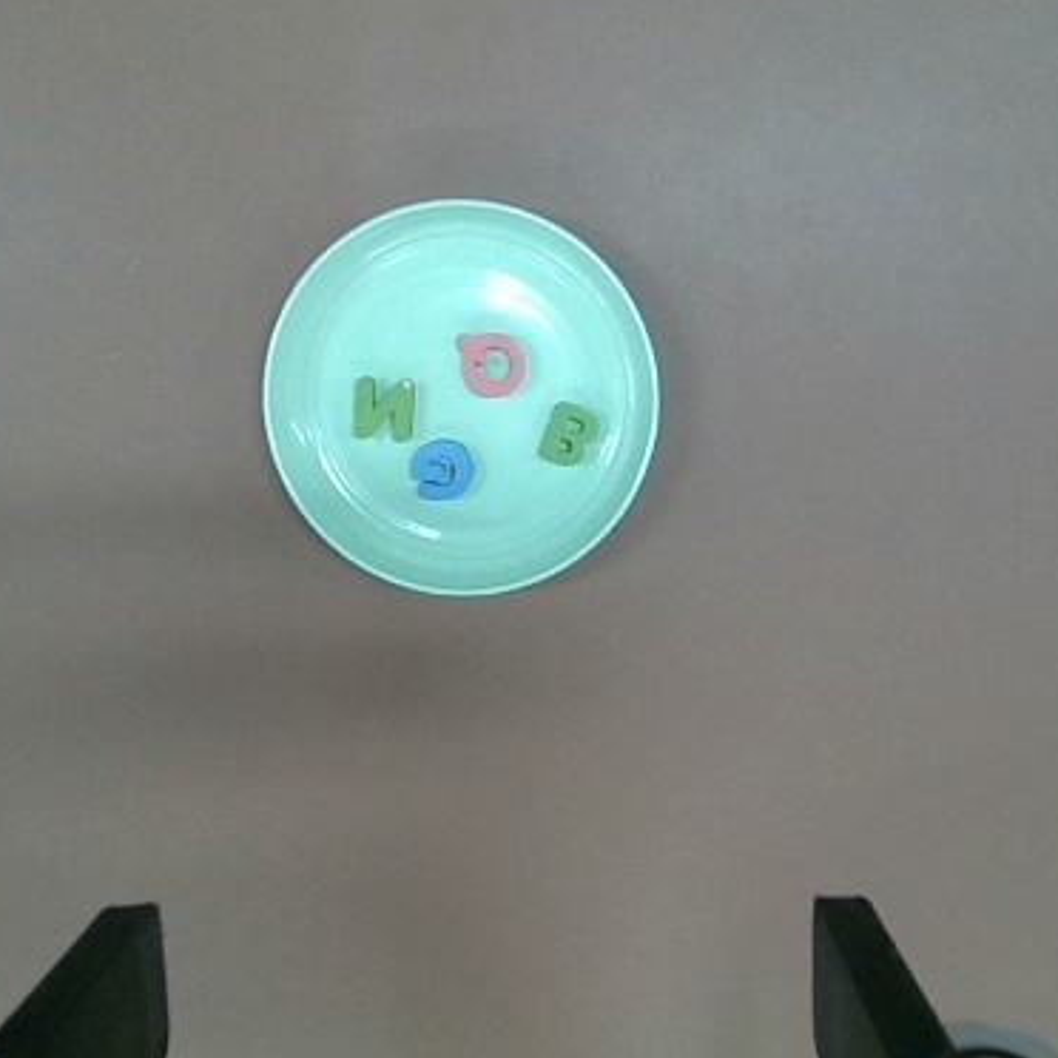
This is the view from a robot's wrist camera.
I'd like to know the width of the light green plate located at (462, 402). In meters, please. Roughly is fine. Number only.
0.20
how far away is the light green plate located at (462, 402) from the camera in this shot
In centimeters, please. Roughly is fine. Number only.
57
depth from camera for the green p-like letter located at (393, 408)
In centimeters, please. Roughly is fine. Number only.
57
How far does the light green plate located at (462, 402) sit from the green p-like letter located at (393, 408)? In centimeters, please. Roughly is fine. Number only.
4
